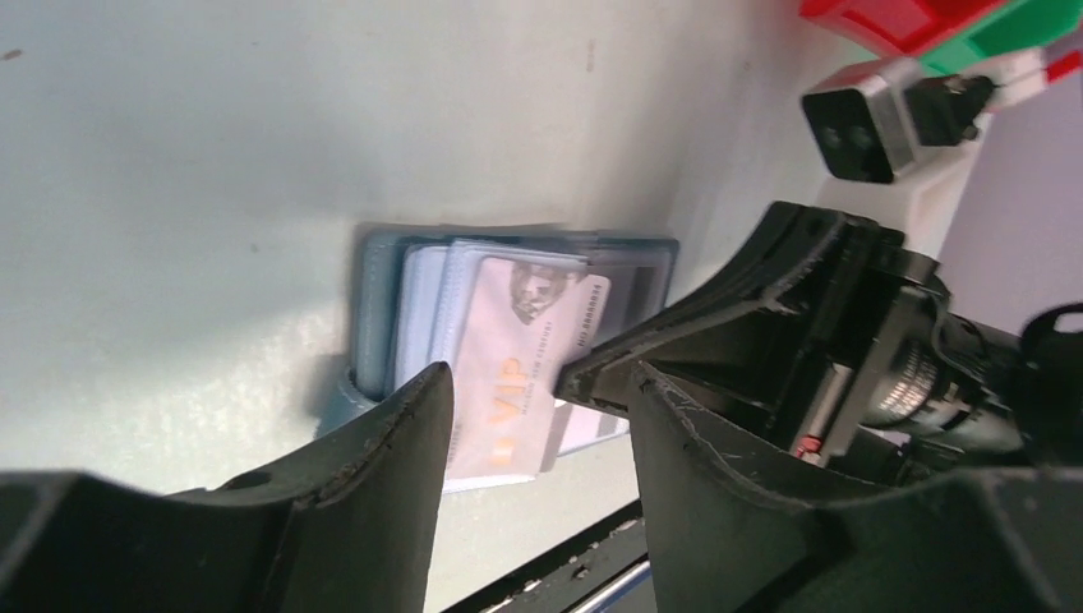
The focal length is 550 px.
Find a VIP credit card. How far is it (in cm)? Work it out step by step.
Pixel: (535, 303)
Edge pixels: (491, 475), (547, 266)
Apparent span = sqrt((547 - 491)^2 + (475 - 266)^2) = 216 px
True span ≈ 8.3 cm
Depth = focal length * true span / apparent span = 550 * 8.3 / 216 = 21.1 cm
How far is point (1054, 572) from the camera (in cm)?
3.0
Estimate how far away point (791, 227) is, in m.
0.216
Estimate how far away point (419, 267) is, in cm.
16.7
